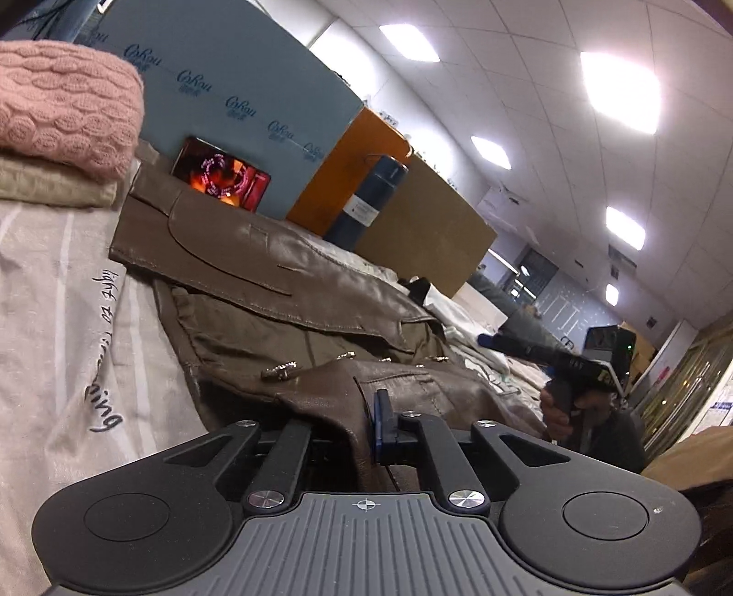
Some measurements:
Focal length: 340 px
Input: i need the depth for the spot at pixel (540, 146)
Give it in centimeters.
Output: 323.3 cm
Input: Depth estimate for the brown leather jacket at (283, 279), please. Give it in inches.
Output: 12.1 in
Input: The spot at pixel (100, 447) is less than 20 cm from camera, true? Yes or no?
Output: yes
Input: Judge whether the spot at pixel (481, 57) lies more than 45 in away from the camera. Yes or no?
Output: yes
